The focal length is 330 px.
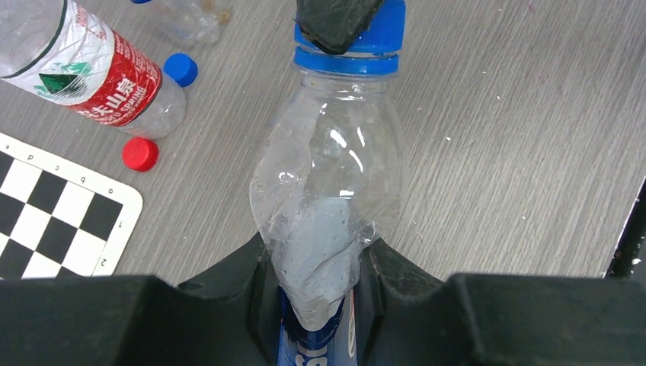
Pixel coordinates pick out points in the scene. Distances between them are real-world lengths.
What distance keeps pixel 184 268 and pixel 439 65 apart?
0.272 m

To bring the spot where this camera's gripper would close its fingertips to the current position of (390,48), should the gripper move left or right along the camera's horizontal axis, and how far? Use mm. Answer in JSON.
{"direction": "right", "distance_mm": 21}

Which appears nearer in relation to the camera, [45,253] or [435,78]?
[435,78]

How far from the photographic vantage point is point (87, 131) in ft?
1.089

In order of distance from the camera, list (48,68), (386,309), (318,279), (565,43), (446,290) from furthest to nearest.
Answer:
1. (565,43)
2. (48,68)
3. (318,279)
4. (386,309)
5. (446,290)

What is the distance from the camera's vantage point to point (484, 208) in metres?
0.239

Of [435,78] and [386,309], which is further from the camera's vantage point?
[435,78]

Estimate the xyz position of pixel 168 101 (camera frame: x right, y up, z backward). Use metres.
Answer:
(-0.132, 0.071, -0.280)

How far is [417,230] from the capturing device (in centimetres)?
24.6

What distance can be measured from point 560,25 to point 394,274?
27.9 centimetres

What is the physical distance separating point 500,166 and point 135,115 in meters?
0.284

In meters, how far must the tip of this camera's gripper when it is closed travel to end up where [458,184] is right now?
0.144

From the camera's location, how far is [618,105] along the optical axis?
0.766 ft

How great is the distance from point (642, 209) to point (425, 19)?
0.210 meters

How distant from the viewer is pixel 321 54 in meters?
0.084

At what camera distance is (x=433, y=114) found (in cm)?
26.1

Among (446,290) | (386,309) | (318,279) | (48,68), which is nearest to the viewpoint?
(446,290)

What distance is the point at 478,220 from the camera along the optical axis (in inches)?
9.39

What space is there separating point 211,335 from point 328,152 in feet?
0.175

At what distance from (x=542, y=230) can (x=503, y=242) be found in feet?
0.088

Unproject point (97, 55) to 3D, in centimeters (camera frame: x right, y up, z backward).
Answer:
(-14.7, 8.3, -21.2)

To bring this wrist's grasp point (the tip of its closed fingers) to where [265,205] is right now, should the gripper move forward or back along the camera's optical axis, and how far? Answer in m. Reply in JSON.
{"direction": "back", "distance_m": 0.051}

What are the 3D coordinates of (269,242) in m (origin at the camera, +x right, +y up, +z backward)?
(-0.016, -0.017, -0.098)

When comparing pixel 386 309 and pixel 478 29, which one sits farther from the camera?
pixel 478 29

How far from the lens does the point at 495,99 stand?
252 millimetres

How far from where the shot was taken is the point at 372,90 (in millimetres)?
89

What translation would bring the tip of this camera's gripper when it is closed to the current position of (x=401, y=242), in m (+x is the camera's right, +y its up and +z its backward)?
(0.062, -0.026, -0.098)
